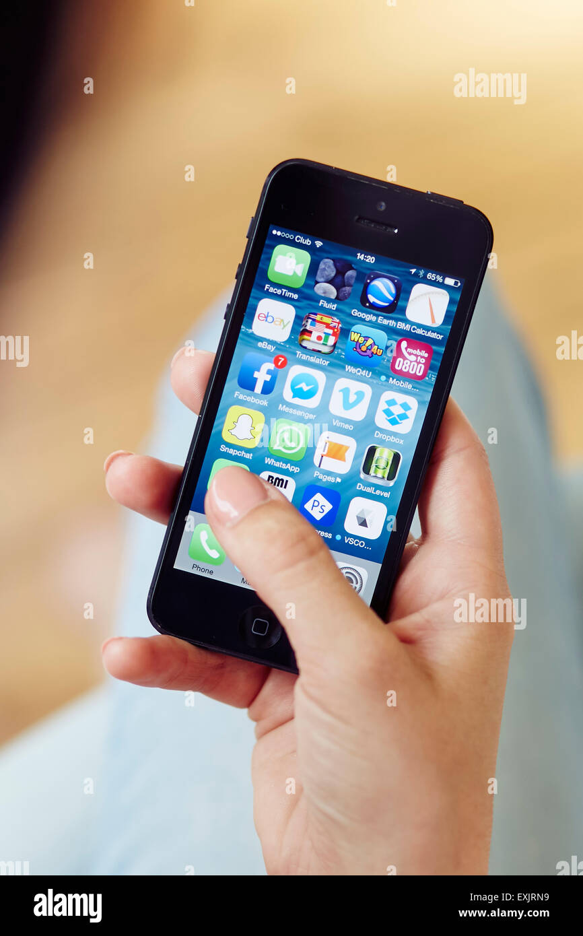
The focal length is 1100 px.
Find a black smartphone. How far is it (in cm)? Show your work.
Pixel: (324, 388)
Endpoints: (227, 650), (398, 185)
Size in the image = sqrt((398 - 227)^2 + (650 - 185)^2) = 495 px
True size: about 12.1 cm
Distance = focal length * true size / size in the image = 1100 * 12.1 / 495 = 26.9 cm
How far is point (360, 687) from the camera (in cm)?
22.7
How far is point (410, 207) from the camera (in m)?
0.266
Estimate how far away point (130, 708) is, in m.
0.313
